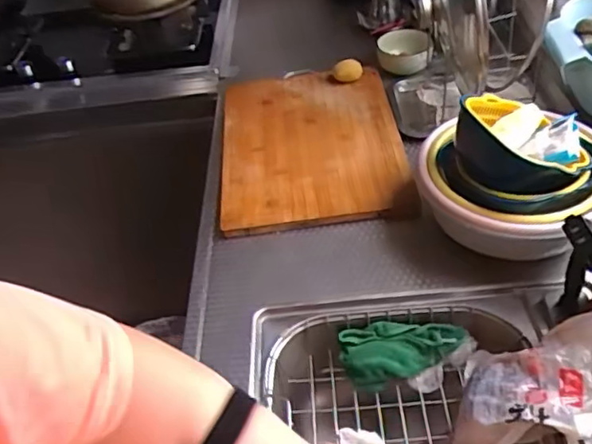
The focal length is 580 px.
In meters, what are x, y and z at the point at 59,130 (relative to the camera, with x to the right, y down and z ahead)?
(-0.543, -0.209, 1.323)

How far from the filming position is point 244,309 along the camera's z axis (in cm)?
76.1

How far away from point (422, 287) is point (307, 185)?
0.25 meters

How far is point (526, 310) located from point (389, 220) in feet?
0.73

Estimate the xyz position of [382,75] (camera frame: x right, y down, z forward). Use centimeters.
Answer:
(17.1, -29.0, 114.5)

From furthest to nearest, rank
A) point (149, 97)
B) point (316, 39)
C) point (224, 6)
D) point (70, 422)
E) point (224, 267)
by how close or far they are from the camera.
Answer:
point (224, 6)
point (316, 39)
point (149, 97)
point (224, 267)
point (70, 422)

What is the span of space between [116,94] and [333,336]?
0.79 metres

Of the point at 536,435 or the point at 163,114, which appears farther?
the point at 163,114

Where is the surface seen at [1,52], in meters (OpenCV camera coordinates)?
(-0.748, -0.431, 1.463)

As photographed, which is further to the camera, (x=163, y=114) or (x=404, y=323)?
(x=163, y=114)

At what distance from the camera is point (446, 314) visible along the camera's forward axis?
73.4 cm

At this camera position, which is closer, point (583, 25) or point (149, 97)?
point (583, 25)

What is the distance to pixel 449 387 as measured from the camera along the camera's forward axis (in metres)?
0.81

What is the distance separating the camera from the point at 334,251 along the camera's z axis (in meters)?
0.84

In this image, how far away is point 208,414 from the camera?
37.8 centimetres

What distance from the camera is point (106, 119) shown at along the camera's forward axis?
4.234ft

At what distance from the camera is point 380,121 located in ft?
3.28

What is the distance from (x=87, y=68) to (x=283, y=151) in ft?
2.23

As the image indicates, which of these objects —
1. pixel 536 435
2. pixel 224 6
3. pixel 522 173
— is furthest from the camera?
pixel 224 6

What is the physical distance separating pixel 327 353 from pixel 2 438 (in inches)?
19.19

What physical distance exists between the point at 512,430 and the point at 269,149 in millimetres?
584

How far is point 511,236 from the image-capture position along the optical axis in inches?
27.04

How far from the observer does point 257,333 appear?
2.409 feet
